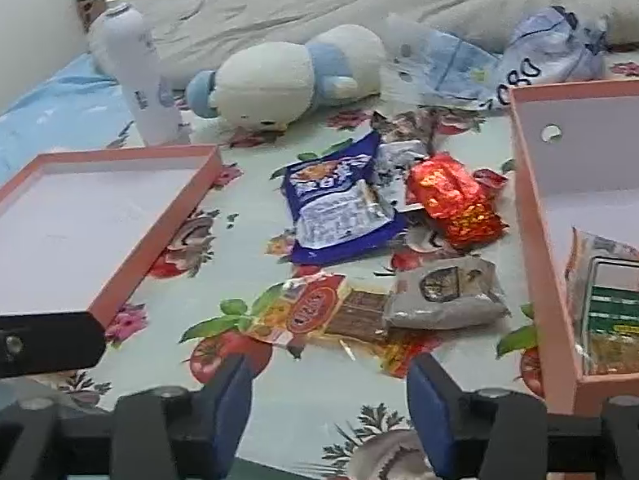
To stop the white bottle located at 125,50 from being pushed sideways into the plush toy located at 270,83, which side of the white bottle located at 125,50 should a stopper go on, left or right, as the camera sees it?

Right.

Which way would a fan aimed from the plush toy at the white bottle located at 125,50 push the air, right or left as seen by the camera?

Left.

